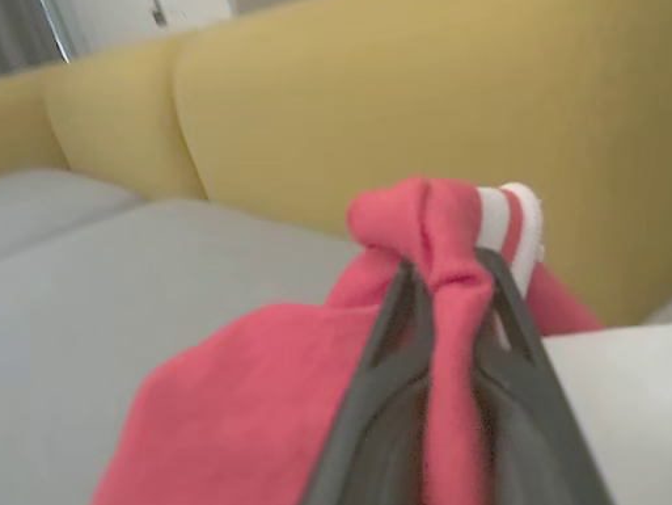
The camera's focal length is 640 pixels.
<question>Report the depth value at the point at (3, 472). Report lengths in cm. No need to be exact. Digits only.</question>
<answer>63</answer>
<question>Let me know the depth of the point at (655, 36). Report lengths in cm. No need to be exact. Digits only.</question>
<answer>56</answer>
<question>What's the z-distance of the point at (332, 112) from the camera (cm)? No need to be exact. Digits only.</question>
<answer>93</answer>
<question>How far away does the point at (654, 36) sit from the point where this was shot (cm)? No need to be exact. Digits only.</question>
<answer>56</answer>
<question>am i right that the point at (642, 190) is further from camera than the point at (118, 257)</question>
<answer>no</answer>
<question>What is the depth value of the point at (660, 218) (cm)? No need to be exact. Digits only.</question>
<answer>61</answer>
